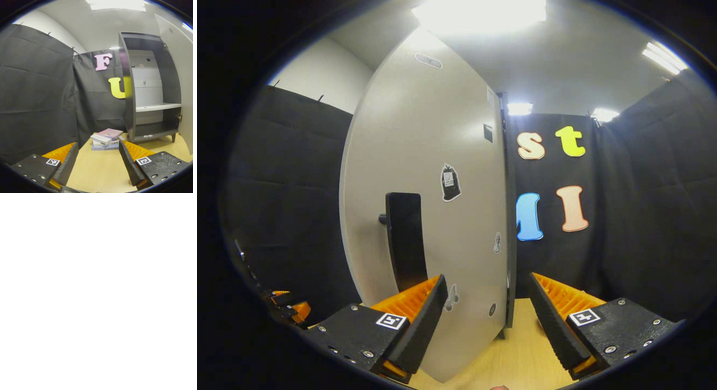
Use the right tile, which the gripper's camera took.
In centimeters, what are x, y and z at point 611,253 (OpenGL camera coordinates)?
(82.1, -36.6, -60.4)

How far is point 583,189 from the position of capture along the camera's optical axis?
82.7 cm

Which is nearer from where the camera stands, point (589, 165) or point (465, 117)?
point (465, 117)

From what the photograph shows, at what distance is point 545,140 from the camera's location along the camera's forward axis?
988 mm

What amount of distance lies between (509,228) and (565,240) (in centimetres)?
65.9

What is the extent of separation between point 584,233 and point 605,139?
74.3 centimetres

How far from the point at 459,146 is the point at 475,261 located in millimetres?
217

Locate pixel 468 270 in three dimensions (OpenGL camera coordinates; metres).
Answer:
(0.015, -0.137, -0.253)

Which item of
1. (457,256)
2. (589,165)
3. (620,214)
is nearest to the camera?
(457,256)

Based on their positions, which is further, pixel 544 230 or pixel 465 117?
pixel 544 230

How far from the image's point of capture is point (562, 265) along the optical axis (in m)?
0.75

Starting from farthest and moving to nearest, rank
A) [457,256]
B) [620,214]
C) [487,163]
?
1. [620,214]
2. [487,163]
3. [457,256]

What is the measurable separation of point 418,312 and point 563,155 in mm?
1155

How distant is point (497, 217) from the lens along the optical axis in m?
0.35

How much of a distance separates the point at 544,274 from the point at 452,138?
0.93 metres

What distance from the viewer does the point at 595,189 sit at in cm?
80.1

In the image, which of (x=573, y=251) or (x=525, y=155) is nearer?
(x=573, y=251)

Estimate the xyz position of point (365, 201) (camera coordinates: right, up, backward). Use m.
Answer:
(-0.085, -0.006, -0.144)

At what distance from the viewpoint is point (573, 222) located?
797 millimetres

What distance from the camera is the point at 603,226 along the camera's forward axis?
0.72m

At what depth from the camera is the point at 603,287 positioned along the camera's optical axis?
22.63 inches

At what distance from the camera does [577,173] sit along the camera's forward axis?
86.6cm

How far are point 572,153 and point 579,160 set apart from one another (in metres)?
0.07
